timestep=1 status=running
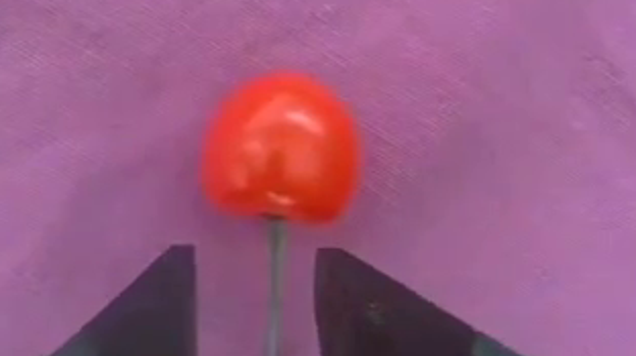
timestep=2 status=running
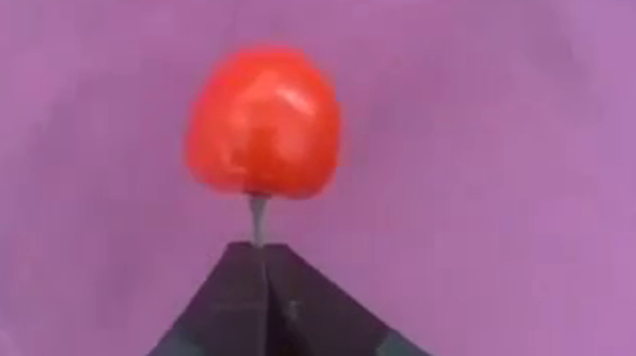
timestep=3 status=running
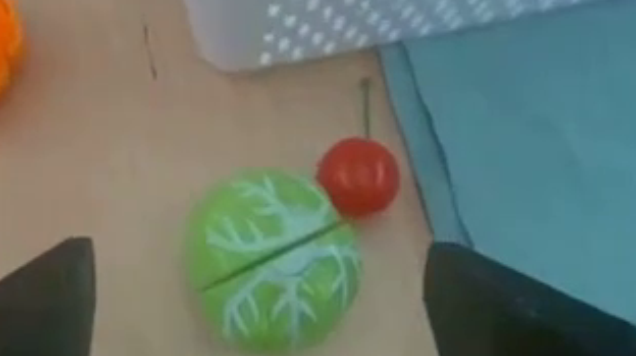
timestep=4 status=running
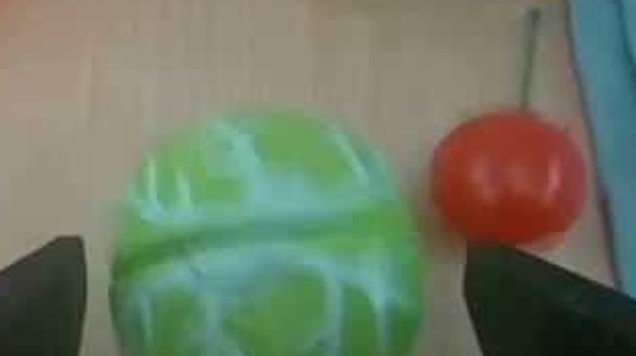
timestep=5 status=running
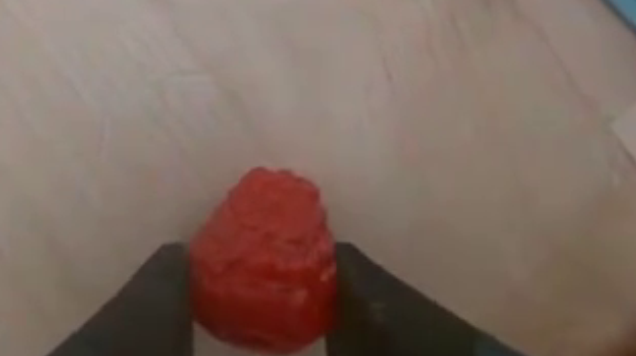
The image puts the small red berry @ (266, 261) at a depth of 3.4 inches.
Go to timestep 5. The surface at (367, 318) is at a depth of 3.4 inches.
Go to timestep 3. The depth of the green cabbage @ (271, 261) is 6.8 inches.
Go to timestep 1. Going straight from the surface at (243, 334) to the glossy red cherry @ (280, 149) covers 1.5 inches.
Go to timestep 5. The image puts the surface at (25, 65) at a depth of 3.6 inches.
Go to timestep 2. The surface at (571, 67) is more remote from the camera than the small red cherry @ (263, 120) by 1.7 inches.
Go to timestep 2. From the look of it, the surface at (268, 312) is 3.3 inches from the camera.
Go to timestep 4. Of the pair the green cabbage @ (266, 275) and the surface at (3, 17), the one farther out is the surface at (3, 17).
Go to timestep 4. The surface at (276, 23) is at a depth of 5.6 inches.
